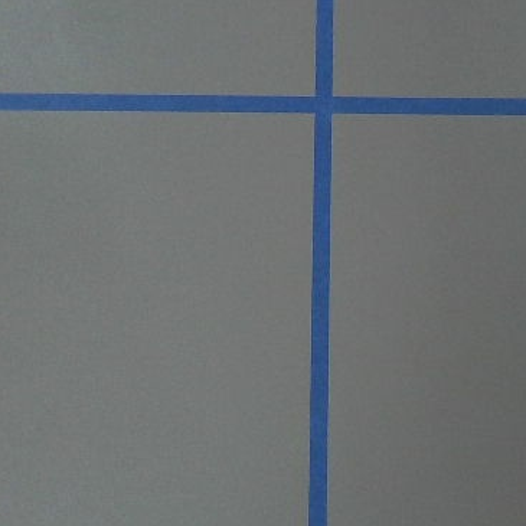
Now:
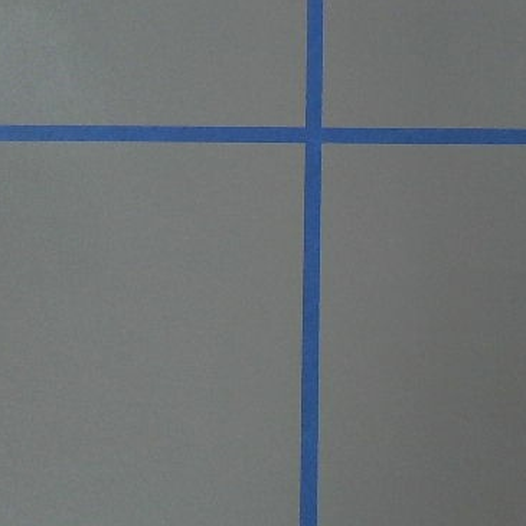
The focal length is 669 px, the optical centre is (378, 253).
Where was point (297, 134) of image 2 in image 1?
[307, 104]
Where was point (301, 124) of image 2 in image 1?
[311, 93]
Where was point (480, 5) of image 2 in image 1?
out of view
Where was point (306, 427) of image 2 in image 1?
[315, 410]
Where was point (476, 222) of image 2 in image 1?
[494, 197]
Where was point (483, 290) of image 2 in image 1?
[501, 268]
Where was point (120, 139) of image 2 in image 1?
[120, 108]
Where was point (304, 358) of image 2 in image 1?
[314, 338]
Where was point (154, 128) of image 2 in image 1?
[156, 97]
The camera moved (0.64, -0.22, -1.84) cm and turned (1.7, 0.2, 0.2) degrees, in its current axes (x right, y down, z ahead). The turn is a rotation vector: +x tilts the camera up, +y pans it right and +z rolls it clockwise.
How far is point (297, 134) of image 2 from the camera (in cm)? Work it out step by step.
Match in image 1: (307, 104)
Lens distortion: small
Without the rotation = (307, 104) rotated by (-1.7, -0.2, -0.2) degrees = (305, 125)
Shift in y = 125 − 134 = -9 px, too small to triangulate
Estimated depth ≈ 40.0 cm
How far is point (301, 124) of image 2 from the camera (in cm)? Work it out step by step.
Match in image 1: (311, 93)
Lens distortion: small
Without the rotation = (311, 93) rotated by (-1.7, -0.2, -0.2) degrees = (309, 114)
Shift in y = 114 − 124 = -10 px
Pixels from centre = 114 − 253 = -139 px
Depth = (focal length × move down − pixels from centre × move ahead) / shift = (669 × (-0.22) − (-139) × (-1.84)) / (-10) = (-147.18 − 255.76) / (-10) = -402.94 / (-10) = 40.3 cm
